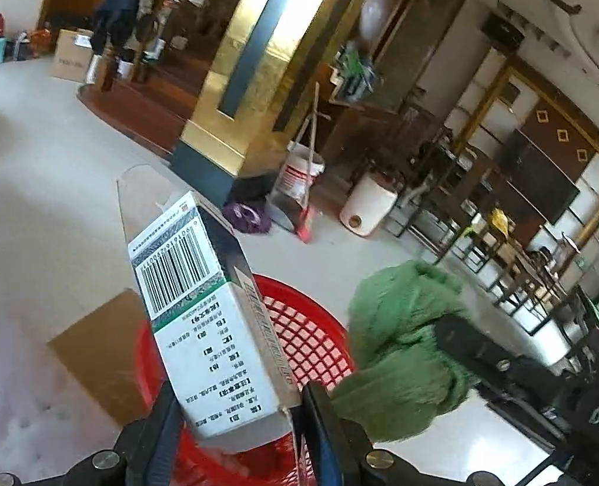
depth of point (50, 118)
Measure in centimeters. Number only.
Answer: 198.4
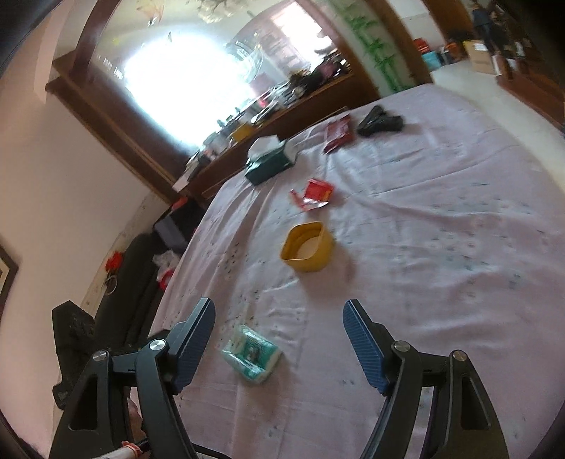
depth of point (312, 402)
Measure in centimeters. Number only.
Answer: 17.2
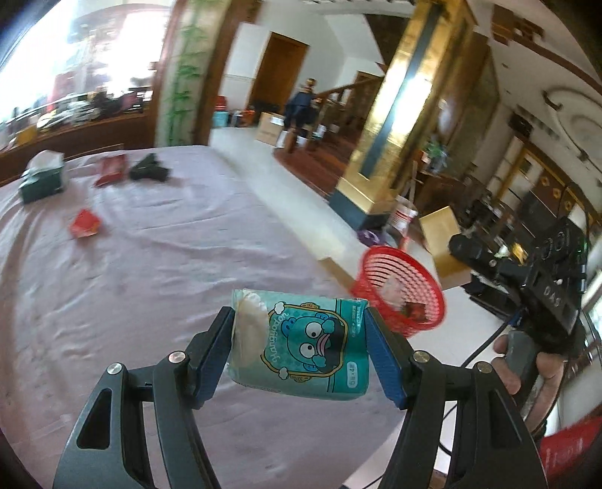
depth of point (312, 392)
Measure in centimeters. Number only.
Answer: 9.1
